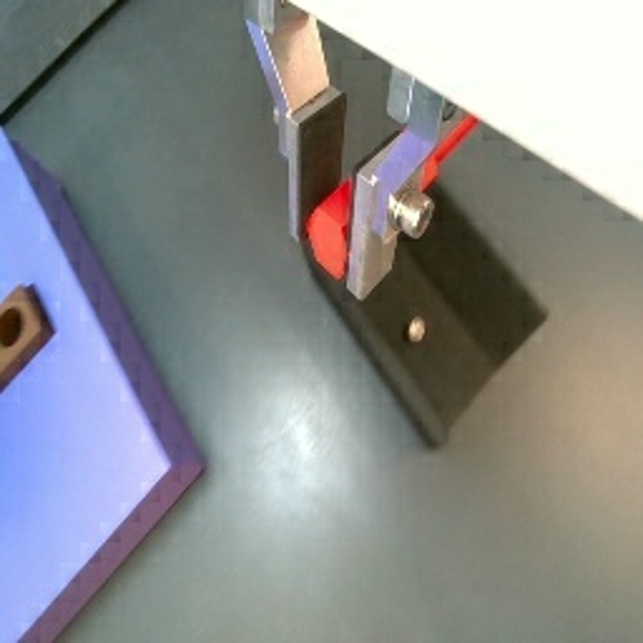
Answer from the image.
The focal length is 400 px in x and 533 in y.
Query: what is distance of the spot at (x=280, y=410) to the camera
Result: Around 26.7 cm
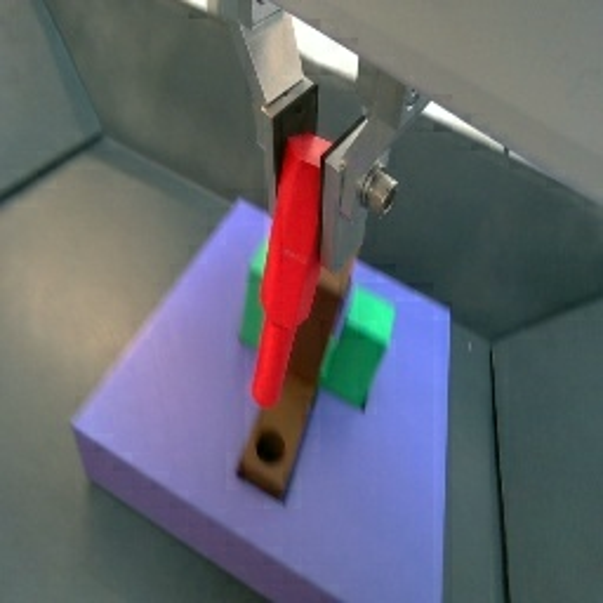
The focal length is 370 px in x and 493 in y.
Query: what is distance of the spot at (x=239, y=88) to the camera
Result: Around 42.5 cm
